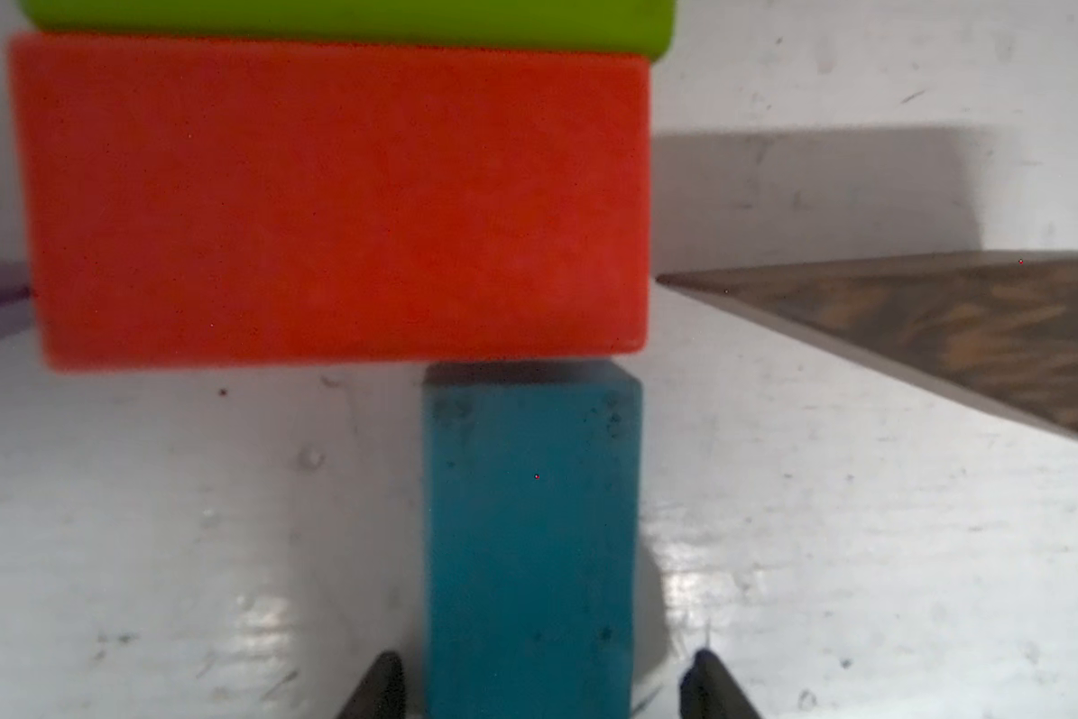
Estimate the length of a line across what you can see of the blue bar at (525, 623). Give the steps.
Real size ≈ 2.7 cm
Opposite edges: (426, 623), (633, 623)
Apparent size = 633 - 426 = 207 px
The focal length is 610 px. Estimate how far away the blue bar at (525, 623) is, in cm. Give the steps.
Depth = focal length * real size / apparent size = 610 * 2.7 / 207 = 8.0 cm
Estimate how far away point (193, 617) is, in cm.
9.1
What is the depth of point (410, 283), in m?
0.061
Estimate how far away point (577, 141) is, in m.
0.061
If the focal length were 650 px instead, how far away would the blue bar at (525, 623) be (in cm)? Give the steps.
Depth = focal length * real size / apparent size = 650 * 2.7 / 207 = 8.5 cm
